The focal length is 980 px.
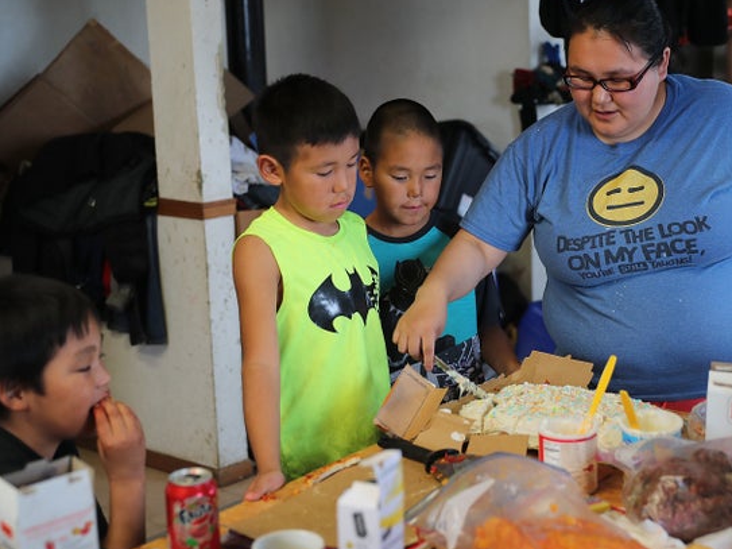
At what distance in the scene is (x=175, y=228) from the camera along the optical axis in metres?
3.83

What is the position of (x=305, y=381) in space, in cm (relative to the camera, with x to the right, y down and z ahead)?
(-12, 20, 190)

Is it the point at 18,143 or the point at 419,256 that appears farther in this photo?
the point at 18,143

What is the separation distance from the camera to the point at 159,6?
3658 millimetres

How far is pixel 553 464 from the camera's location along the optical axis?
4.80 feet

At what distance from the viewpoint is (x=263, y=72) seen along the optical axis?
5165 millimetres

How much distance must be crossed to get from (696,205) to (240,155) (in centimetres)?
257

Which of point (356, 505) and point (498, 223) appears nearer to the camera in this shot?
point (356, 505)

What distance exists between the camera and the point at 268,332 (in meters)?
1.78

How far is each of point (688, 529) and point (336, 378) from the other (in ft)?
2.58

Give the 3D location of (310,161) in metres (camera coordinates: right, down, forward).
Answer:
(-0.11, -0.22, 1.90)

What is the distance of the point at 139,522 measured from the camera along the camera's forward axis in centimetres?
148

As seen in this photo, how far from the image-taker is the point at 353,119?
194cm

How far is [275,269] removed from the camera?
1852 mm

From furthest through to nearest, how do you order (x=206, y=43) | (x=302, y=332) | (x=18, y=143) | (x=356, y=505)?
1. (x=18, y=143)
2. (x=206, y=43)
3. (x=302, y=332)
4. (x=356, y=505)

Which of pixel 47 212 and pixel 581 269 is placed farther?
pixel 47 212

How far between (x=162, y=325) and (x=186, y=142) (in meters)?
0.75

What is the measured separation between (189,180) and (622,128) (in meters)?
2.14

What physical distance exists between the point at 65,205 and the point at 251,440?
2.63 meters

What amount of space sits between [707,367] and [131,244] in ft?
8.36

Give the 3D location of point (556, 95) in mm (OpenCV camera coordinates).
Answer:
(875, -826, 4497)

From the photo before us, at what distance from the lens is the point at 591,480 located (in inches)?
58.2

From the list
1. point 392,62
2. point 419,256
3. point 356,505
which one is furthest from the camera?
point 392,62
